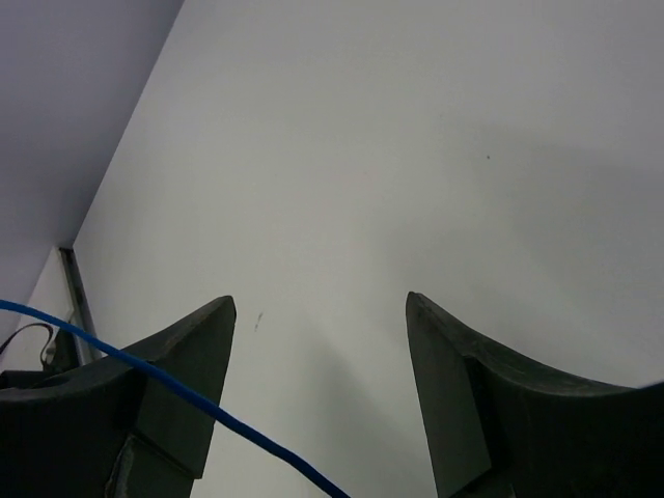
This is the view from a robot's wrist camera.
The spot at (x=616, y=119) or the spot at (x=301, y=276), which one's closer?
Answer:
spot at (x=616, y=119)
The spot at (x=532, y=352) or the spot at (x=274, y=68), which one's closer?
Answer:
spot at (x=532, y=352)
The spot at (x=143, y=192) or the spot at (x=74, y=153), which one's closer?
Answer:
spot at (x=143, y=192)
Next, the distance between the spot at (x=532, y=352) and the spot at (x=387, y=102). I need it in inches. Number only.
Answer:
6.3
How far from the camera would you say the spot at (x=387, y=102) is (inches)? Number only.
Answer:
9.6
